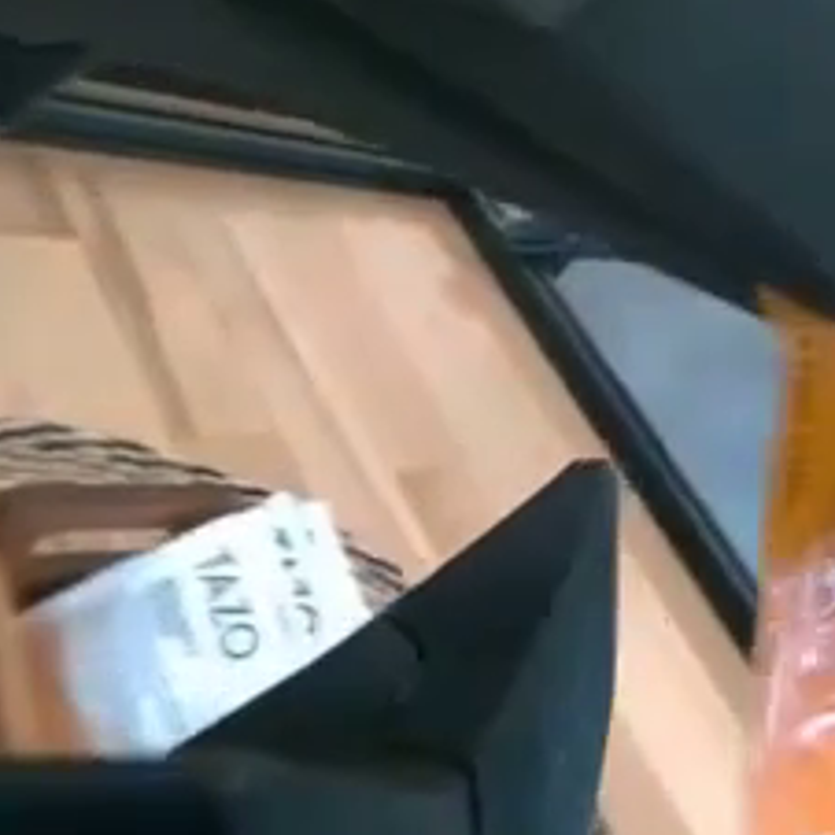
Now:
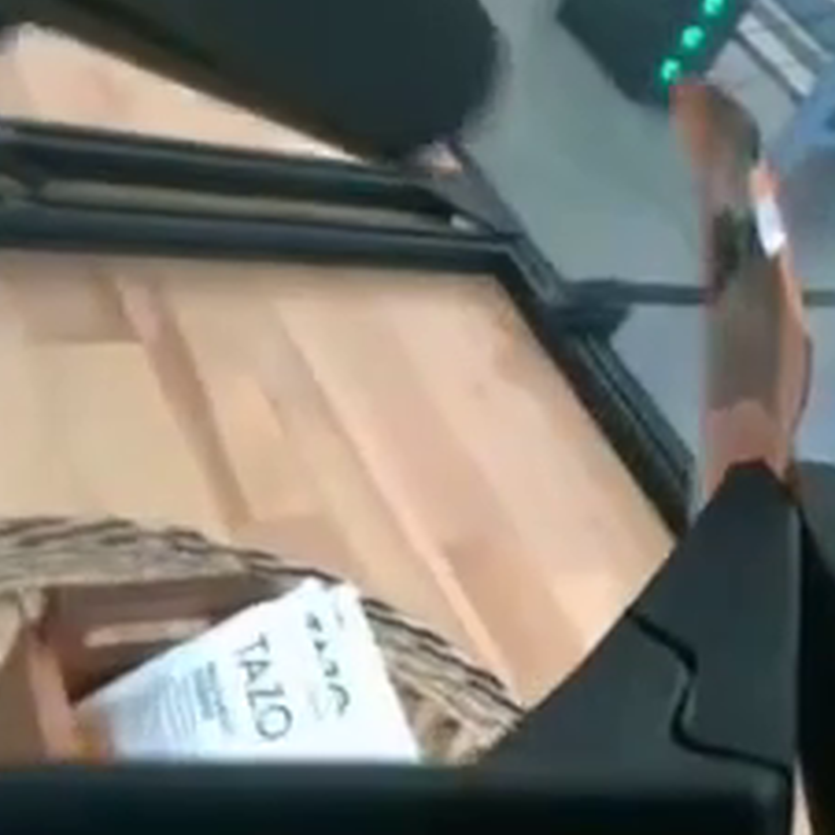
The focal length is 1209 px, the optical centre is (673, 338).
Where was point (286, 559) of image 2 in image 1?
[233, 478]
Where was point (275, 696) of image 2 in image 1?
[240, 614]
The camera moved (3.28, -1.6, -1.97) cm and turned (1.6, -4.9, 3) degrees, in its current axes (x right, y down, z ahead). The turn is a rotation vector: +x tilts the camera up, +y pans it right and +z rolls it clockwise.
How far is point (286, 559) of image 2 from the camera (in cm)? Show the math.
In image 1: (233, 478)
Lens distortion: small
With the camera's turn undone = (233, 478) rotated by (-1.6, 4.9, -3) degrees = (354, 528)
Disparity in x = 354 − 286 = 68 px
Pixels from centre = 354 − 673 = -319 px
Depth = (focal length × move right − pixels from centre × move ahead) / disparity = (1209 × 3.28 − (-319) × (-1.97)) / 68 = (3965.52 − 628.43) / 68 = 3337.09 / 68 = 49.1 cm
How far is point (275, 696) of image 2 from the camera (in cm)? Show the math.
In image 1: (240, 614)
Lens distortion: small
With the camera's turn undone = (240, 614) rotated by (-1.6, 4.9, -3) degrees = (366, 661)
Disparity in x = 366 − 275 = 91 px
Pixels from centre = 366 − 673 = -307 px
Depth = (focal length × move right − pixels from centre × move ahead) / disparity = (1209 × 3.28 − (-307) × (-1.97)) / 91 = (3965.52 − 604.79) / 91 = 3360.73 / 91 = 36.9 cm
